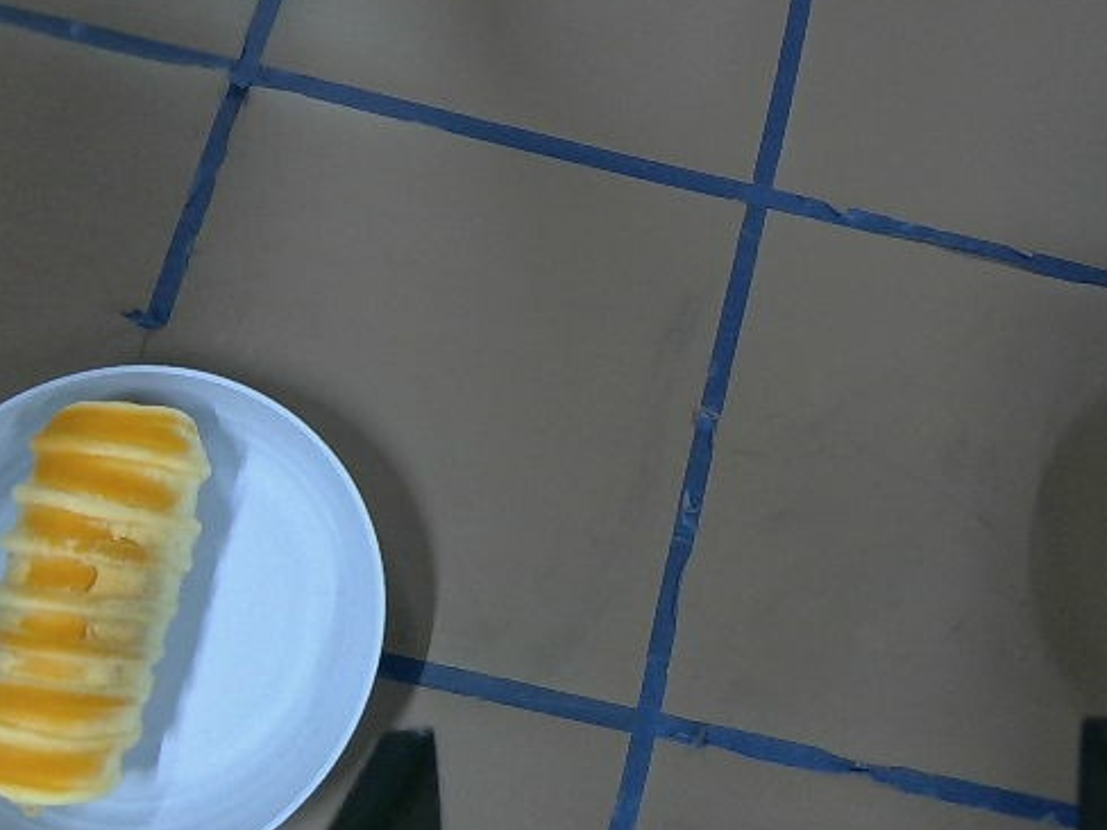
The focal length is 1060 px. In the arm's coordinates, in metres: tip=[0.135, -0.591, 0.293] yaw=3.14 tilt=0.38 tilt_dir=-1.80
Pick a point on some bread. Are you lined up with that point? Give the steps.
Bread: at (103, 538)
Going straight down, the gripper lands at: (646, 686)
Gap right in the image ≈ -0.204 m
Gap up in the image ≈ 0.059 m
Image right, in the arm's axes = (cos(yaw), sin(yaw)) = (cos(3.14), sin(3.14)) = (-1.000, 0.002)
Image up, in the arm's axes = (-sin(yaw), cos(yaw)) = (-0.002, -1.000)
Move = gap right * image right + gap up * image up = -0.204 * (-1.000, 0.002) + 0.059 * (-0.002, -1.000) = (0.204, -0.059) m
Target = tip + move = (0.135, -0.591) + (0.204, -0.059) = (0.339, -0.650) m
Length of the move = sqrt(0.204^2 + (-0.059)^2) = 0.212 m
Lined up (within 0.02 m)? 0.212 >= 0.02, so no
